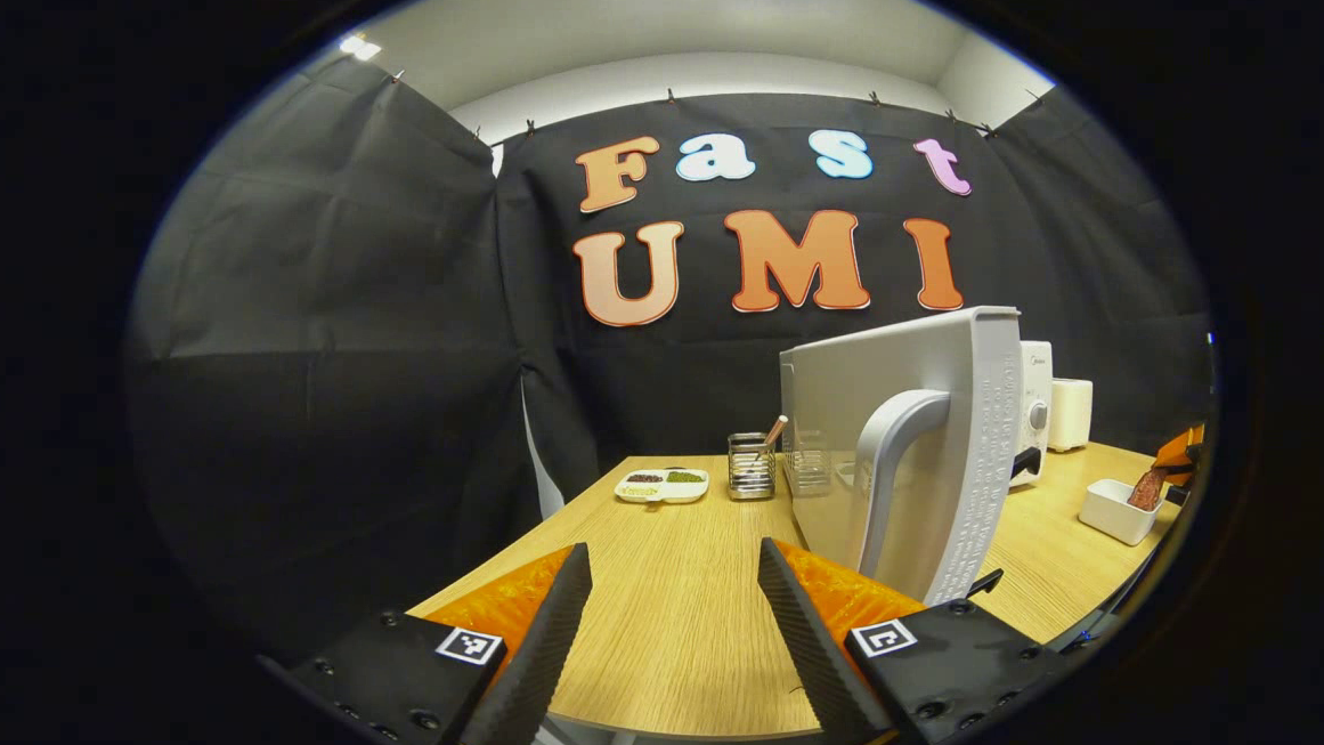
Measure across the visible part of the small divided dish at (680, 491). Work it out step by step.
Real size ~ 16.2 cm
Opposite edges: (616, 485), (708, 485)
Apparent size = 708 - 616 = 92 px
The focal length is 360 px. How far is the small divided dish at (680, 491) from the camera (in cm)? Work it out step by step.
Distance = focal length * real size / apparent size = 360 * 16.2 / 92 = 63.4 cm
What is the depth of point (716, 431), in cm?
96.0
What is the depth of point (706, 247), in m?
0.895
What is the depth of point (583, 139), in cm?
95.8
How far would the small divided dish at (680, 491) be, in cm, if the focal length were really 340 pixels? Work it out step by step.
Distance = focal length * real size / apparent size = 340 * 16.2 / 92 = 59.9 cm
